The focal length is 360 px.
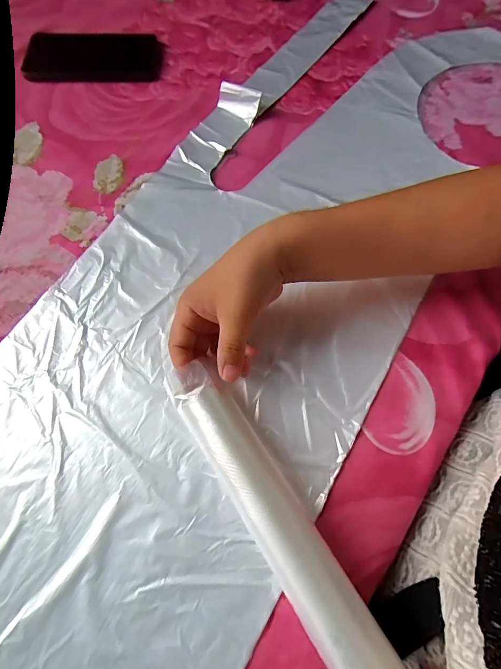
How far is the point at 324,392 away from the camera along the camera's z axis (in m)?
0.306

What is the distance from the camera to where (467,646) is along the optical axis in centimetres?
19.9

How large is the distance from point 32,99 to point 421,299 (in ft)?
1.619

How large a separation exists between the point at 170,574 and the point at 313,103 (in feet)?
1.625

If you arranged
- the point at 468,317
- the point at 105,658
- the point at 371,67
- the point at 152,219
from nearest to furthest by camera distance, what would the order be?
the point at 105,658, the point at 468,317, the point at 152,219, the point at 371,67

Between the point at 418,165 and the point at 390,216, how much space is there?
0.181 meters

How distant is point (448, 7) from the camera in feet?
1.555

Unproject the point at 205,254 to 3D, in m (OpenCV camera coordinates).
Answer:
(-0.044, -0.079, 0.353)

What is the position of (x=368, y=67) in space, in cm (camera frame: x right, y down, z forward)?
(14.9, -33.5, 45.0)

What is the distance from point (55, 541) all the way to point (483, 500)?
1.016 feet

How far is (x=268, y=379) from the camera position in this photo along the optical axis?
0.311m

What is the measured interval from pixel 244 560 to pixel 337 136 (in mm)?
425

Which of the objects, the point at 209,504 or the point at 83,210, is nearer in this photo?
the point at 209,504

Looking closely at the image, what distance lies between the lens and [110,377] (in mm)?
311

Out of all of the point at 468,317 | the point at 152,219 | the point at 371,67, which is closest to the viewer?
the point at 468,317

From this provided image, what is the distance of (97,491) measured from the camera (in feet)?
0.920

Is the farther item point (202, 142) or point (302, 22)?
point (302, 22)

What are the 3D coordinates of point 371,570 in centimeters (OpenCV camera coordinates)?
(8.9, 17.5, 26.7)

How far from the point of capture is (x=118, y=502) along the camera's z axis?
0.277m

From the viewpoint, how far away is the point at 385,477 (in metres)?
0.283

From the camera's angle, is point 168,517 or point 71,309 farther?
point 71,309

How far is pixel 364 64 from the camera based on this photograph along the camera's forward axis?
1.474 feet

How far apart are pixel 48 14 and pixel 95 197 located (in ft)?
1.128
